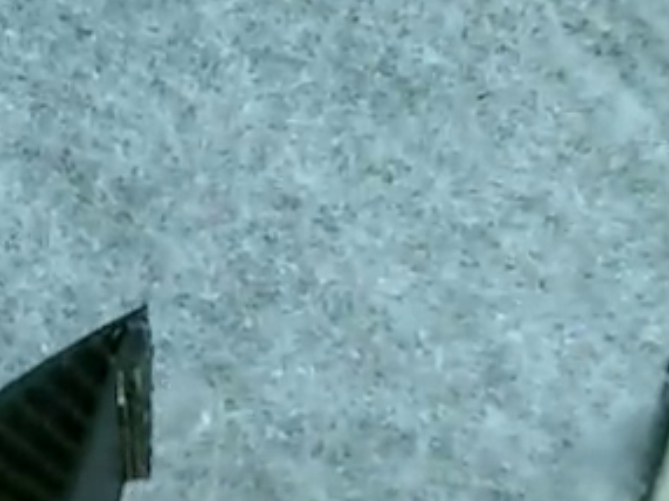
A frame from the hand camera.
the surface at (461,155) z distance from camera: 5.9 inches
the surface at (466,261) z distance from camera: 6.0 inches
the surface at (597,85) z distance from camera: 6.0 inches
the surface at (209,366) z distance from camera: 5.9 inches
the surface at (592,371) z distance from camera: 6.3 inches
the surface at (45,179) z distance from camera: 5.5 inches
